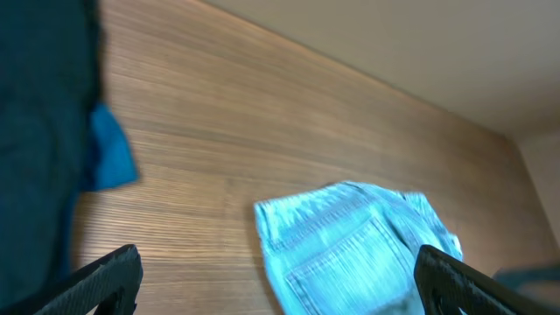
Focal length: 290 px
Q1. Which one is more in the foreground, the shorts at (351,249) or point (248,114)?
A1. The shorts at (351,249)

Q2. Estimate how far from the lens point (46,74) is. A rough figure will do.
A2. 251 millimeters

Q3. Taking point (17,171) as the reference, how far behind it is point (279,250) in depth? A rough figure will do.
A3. 117 millimeters

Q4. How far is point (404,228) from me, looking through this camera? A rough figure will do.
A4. 339 millimeters

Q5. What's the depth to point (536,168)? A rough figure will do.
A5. 835 millimeters

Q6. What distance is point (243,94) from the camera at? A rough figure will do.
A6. 412 millimeters

